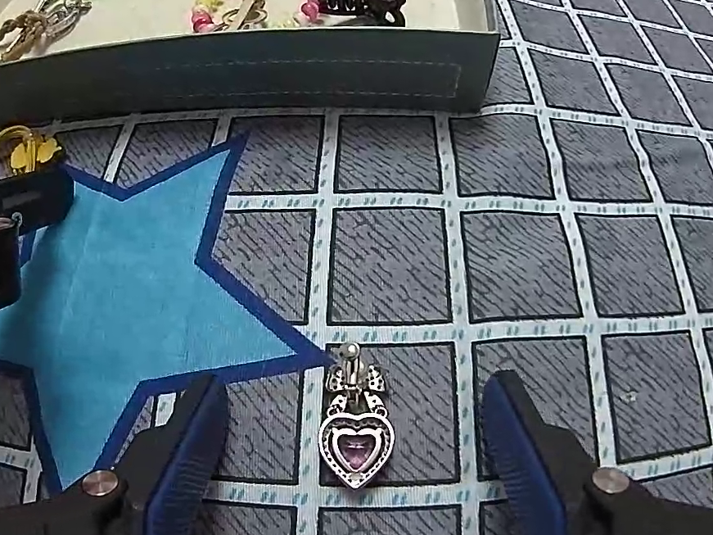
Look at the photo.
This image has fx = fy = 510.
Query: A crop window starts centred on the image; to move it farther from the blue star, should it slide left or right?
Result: right
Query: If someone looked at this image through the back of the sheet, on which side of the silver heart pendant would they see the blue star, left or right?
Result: right
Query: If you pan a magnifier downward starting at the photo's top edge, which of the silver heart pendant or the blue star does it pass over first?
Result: the blue star
